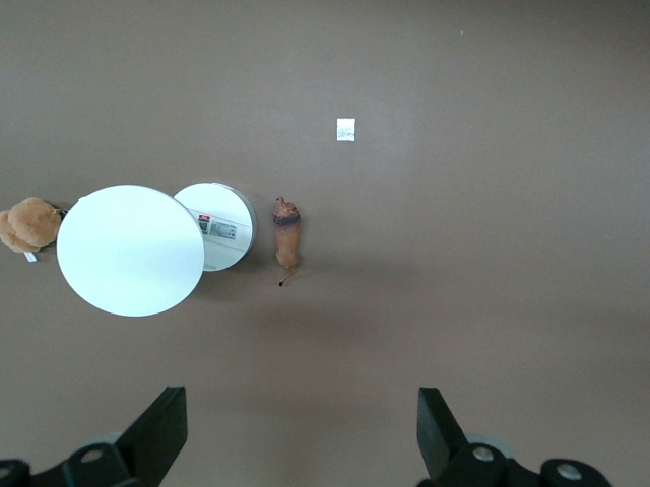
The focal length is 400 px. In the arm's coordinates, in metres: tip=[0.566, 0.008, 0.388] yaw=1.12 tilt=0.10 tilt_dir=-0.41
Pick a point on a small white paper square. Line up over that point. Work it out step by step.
Small white paper square: at (346, 129)
Spot straight below the gripper: (319, 238)
Error right in the image ~ 0.040 m
Error up in the image ~ 0.147 m
Image right, in the arm's axes = (cos(yaw), sin(yaw)) = (cos(1.12), sin(1.12)) = (0.436, 0.900)
Image up, in the arm's axes = (-sin(yaw), cos(yaw)) = (-0.900, 0.436)
Move = error right * image right + error up * image up = 0.040 * (0.436, 0.900) + 0.147 * (-0.900, 0.436) = (-0.115, 0.100) m
New position = tip + move = (0.566, 0.008) + (-0.115, 0.100) = (0.451, 0.108) m
Length of the move = sqrt((-0.115)**2 + 0.100**2) = 0.152 m
Lined up before moving (within 0.02 m)? 0.152 >= 0.02, so no
